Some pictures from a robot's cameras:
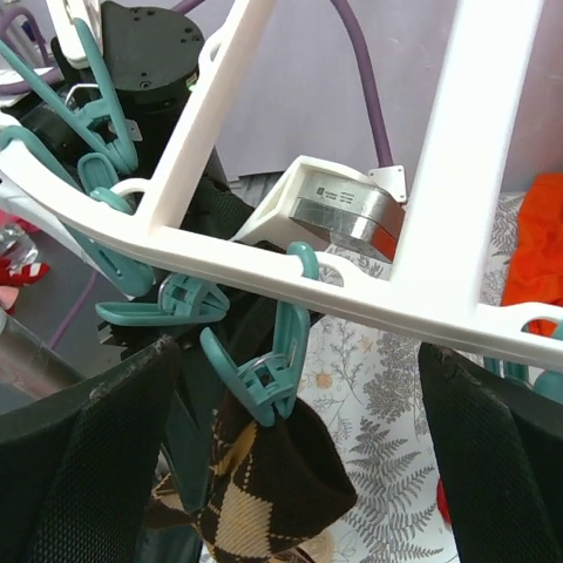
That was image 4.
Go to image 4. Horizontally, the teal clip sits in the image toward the left.
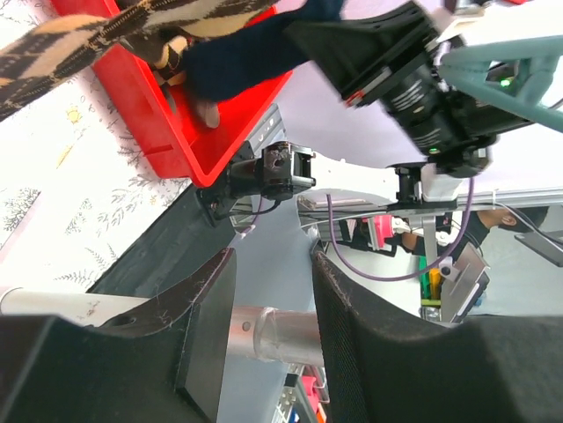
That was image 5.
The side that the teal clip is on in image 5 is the right.
